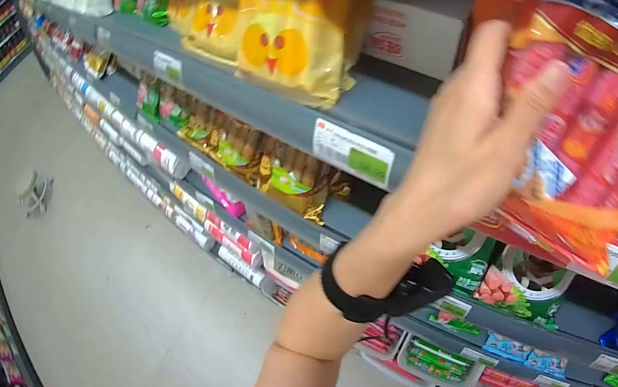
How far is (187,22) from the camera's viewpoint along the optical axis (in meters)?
0.416

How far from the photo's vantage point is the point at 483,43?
16.2 centimetres

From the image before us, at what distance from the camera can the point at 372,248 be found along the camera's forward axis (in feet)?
0.700

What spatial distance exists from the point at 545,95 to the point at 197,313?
1613 mm

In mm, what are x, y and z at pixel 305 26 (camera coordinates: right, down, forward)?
(-9, -139, 275)

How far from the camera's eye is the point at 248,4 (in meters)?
0.303

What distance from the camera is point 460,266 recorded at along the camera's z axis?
41.9 centimetres

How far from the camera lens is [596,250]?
15.9cm

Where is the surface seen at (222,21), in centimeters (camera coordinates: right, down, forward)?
(-11.0, -18.7, 35.9)

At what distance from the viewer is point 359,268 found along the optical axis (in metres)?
0.225

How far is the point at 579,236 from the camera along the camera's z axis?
0.163 metres

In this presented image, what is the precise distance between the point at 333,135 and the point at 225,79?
0.504 ft

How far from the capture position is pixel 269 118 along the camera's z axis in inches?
13.98

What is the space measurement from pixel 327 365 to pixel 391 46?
318 millimetres

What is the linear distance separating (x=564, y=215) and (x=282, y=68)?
262mm

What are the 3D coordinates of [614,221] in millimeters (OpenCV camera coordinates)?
(172, 22, 146)
